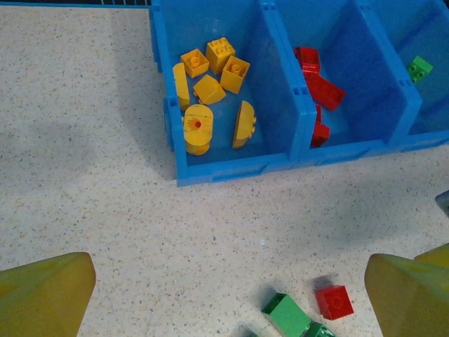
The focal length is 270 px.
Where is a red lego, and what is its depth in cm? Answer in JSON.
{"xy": [334, 303], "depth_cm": 32.4}
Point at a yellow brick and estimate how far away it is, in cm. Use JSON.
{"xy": [219, 52], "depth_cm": 40.4}
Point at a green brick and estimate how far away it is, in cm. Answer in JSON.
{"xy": [290, 321], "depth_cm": 30.0}
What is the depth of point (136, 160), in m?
0.370
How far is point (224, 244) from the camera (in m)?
0.349
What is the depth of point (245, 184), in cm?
38.4
